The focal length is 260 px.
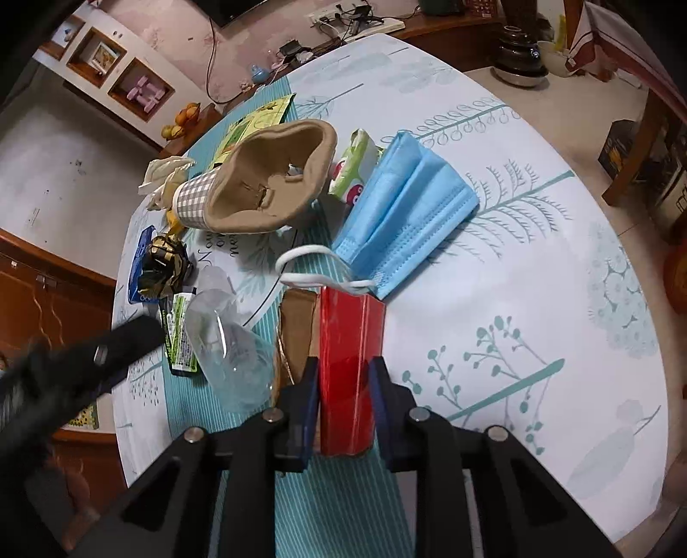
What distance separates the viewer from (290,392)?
0.094 metres

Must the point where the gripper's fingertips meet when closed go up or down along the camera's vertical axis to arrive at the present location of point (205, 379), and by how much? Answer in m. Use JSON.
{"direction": "down", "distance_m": 0.035}

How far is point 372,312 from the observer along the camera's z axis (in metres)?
0.131

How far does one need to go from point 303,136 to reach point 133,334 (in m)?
0.170

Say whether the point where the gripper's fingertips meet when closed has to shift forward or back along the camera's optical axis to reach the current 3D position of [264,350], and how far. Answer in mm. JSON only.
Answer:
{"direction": "forward", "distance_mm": 36}

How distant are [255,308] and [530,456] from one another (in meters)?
0.187

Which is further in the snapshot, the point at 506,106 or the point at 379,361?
the point at 506,106

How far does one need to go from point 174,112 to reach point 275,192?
1.608 metres

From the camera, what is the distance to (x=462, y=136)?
15.6 cm

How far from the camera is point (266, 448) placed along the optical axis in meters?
0.063

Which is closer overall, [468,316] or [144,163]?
[468,316]

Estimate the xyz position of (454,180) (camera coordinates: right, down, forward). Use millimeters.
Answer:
(64, -67, 132)

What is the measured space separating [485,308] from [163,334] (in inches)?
6.30

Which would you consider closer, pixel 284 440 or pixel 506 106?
pixel 284 440

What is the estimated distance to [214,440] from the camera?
69 mm

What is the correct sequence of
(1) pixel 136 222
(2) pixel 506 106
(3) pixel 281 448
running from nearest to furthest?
1. (3) pixel 281 448
2. (2) pixel 506 106
3. (1) pixel 136 222

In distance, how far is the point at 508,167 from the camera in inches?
5.34

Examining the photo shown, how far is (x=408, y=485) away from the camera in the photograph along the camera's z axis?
0.114 meters

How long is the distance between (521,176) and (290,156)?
6.82 inches

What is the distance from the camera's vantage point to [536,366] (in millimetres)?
105

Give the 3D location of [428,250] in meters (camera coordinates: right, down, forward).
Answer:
(0.046, -0.025, 0.137)

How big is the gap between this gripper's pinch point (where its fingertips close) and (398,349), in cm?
3.1

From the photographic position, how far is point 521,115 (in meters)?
0.138

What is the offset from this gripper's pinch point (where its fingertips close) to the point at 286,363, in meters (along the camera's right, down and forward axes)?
(-0.032, -0.001, 0.003)

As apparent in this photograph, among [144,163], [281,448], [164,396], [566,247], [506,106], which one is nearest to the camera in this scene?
[281,448]

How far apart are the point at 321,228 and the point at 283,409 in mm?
132

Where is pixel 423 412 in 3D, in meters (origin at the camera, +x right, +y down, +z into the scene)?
(0.026, 0.039, 0.078)
